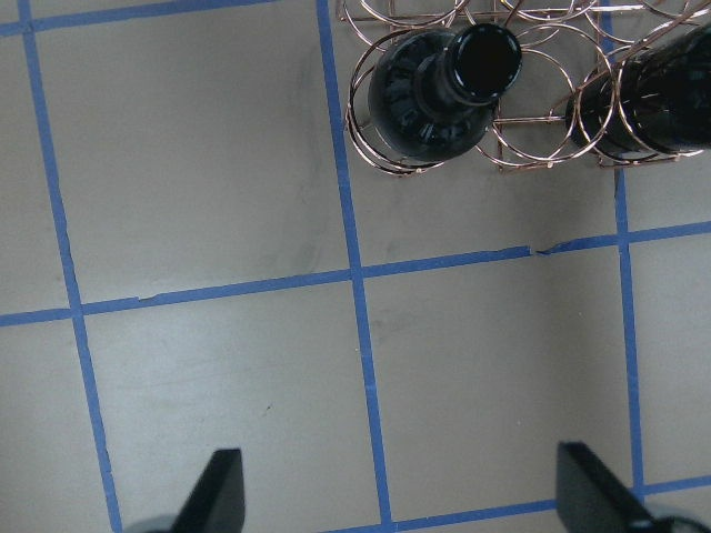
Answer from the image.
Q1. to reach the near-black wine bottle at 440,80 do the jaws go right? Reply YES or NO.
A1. YES.

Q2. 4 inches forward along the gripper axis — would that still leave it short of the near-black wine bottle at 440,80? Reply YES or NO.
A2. NO.

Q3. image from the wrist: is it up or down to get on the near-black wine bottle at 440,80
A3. up

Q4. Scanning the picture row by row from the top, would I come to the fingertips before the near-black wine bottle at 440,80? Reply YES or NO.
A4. NO.

